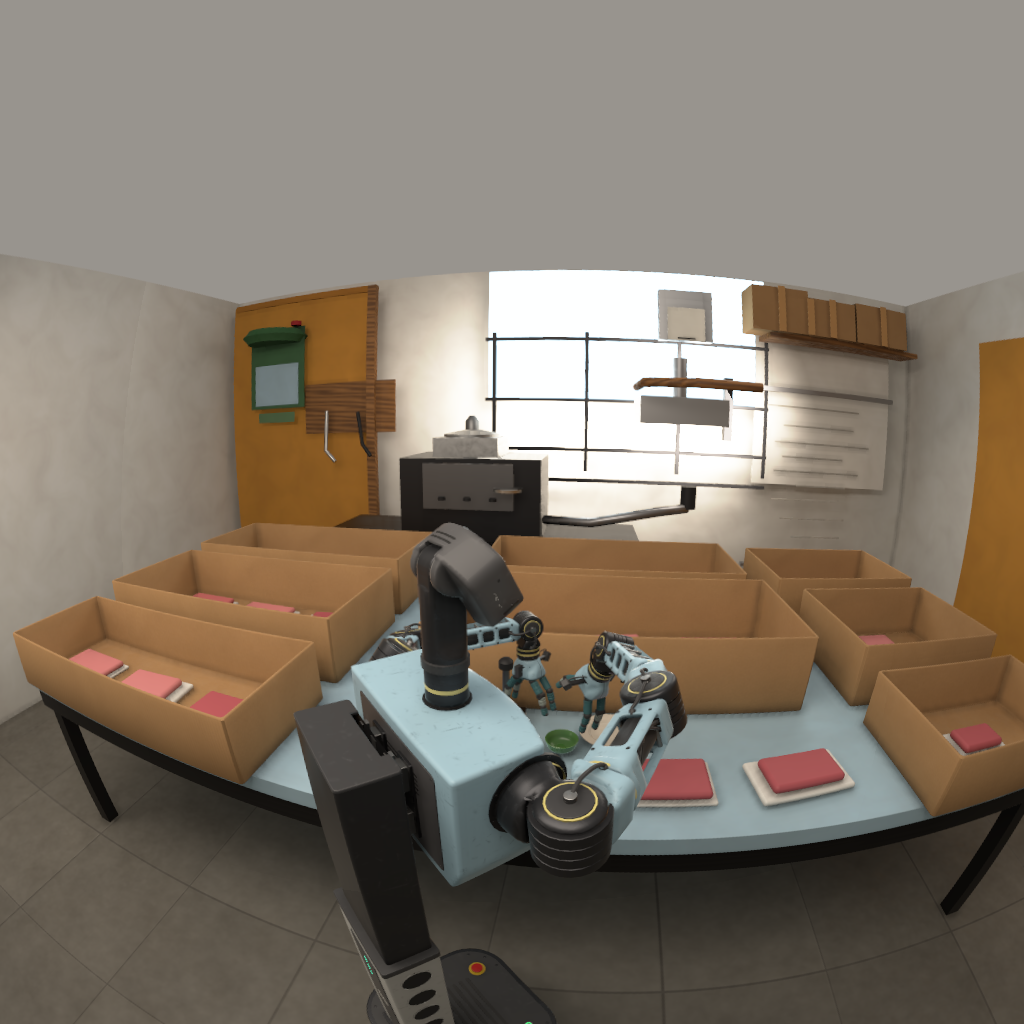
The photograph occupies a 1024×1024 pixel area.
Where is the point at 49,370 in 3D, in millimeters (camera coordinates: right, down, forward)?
(-3180, -973, 2268)

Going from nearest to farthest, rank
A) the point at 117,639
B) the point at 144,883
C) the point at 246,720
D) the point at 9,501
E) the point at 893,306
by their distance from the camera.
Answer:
the point at 246,720
the point at 144,883
the point at 117,639
the point at 9,501
the point at 893,306

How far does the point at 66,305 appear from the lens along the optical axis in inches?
90.49

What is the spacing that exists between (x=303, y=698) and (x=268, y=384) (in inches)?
144.24

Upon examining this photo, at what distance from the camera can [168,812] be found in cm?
165.3

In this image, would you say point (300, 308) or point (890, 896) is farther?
point (300, 308)

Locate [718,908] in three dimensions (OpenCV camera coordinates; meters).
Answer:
(0.780, 1.498, 1.344)

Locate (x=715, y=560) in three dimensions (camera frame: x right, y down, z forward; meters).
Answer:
(1.102, 0.263, 2.533)

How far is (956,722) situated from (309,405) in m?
4.87

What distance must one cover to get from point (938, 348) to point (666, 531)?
3.00 metres

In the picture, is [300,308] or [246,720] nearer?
[246,720]

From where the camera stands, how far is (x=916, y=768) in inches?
36.06

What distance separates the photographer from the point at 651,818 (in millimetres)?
1017

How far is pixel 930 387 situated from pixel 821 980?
170.79 inches

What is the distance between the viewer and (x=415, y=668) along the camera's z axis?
28.46 inches

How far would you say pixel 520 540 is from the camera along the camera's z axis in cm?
268.8

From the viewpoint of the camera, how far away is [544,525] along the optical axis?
3529 mm

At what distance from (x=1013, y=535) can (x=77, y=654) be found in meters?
5.22

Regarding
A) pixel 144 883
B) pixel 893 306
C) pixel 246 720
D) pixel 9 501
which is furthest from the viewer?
pixel 893 306

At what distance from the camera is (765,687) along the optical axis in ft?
4.59

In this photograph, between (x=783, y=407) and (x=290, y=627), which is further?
(x=783, y=407)

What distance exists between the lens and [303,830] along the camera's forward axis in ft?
5.75

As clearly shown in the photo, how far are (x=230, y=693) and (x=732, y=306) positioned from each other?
4178mm
